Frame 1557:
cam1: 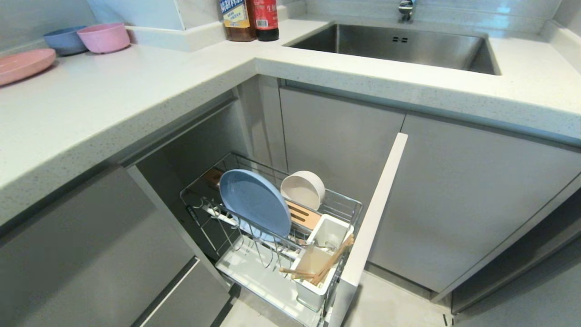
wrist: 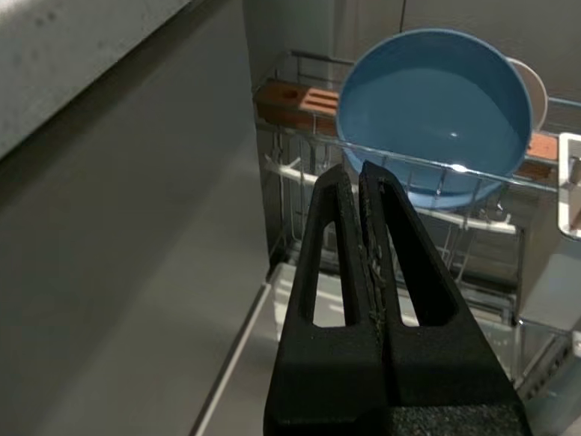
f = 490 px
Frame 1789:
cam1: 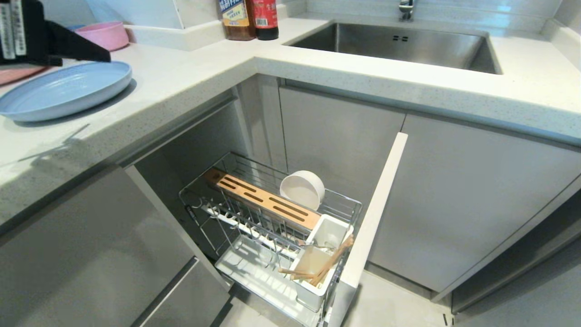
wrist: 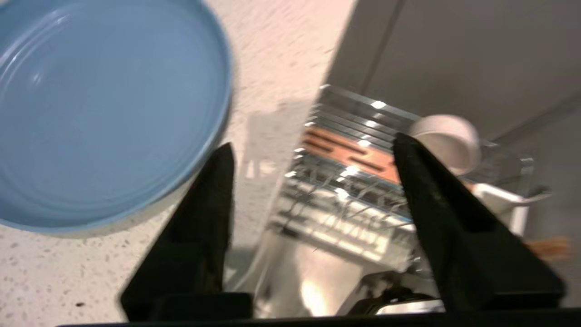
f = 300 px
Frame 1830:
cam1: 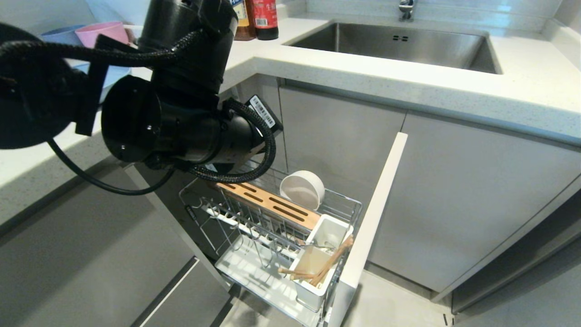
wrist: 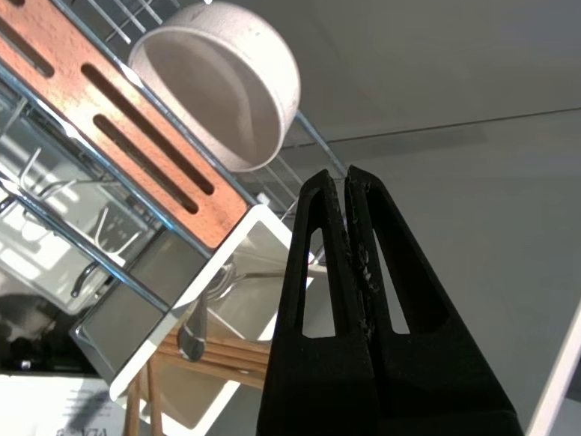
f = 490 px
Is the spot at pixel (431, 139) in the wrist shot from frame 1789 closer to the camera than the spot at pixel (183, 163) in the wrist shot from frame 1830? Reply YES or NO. NO
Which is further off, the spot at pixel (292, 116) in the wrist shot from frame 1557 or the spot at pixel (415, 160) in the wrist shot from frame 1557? the spot at pixel (292, 116) in the wrist shot from frame 1557
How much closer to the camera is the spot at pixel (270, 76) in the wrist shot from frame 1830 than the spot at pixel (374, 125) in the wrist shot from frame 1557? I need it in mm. 251 mm
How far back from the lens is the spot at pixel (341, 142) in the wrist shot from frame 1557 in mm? 542 mm
